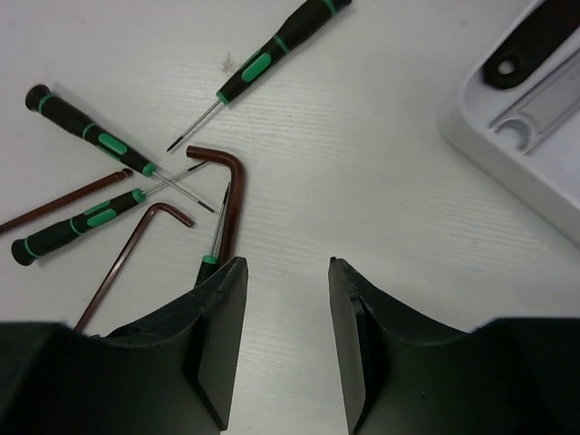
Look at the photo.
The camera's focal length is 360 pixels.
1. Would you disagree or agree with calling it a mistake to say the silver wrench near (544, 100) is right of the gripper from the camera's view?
disagree
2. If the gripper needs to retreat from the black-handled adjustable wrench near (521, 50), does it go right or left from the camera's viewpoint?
left
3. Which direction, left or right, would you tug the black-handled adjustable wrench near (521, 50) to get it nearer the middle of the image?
left
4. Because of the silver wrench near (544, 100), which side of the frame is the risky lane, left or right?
right
